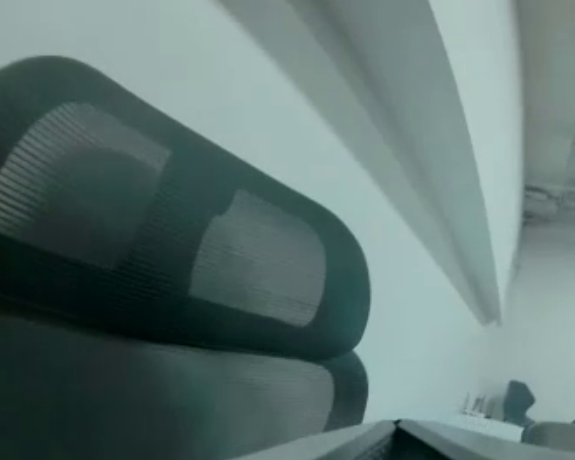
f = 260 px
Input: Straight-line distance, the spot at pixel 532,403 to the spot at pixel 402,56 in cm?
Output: 353.7 cm
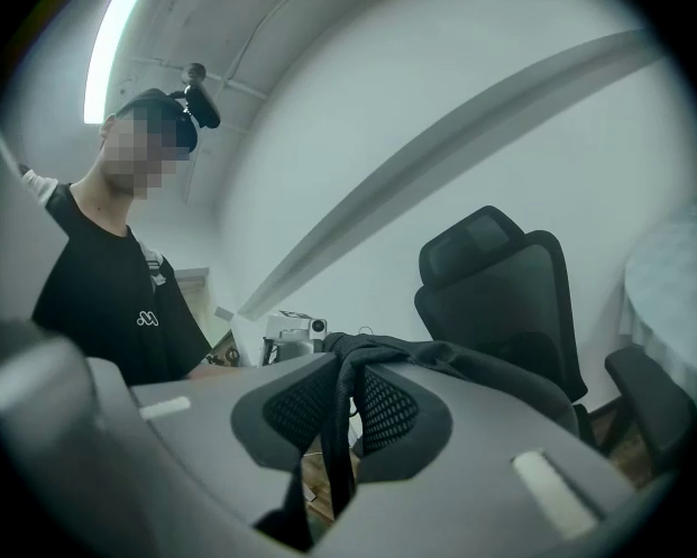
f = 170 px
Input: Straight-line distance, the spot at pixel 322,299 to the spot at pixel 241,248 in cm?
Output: 100.4 cm
